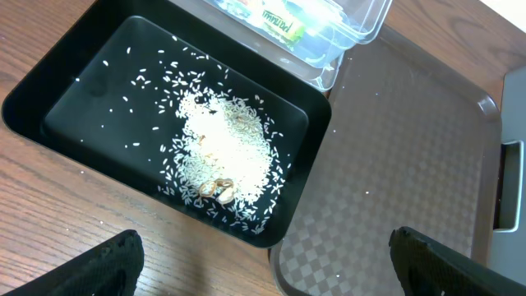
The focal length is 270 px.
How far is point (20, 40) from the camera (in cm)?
27.0
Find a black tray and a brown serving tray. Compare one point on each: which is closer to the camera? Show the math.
Black tray: pixel (55, 111), depth ≈ 26.3 cm
Brown serving tray: pixel (404, 173), depth ≈ 37.3 cm
Depths: 26.3 < 37.3
Closer to the camera: black tray
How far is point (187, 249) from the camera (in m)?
0.273
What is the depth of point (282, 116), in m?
0.336
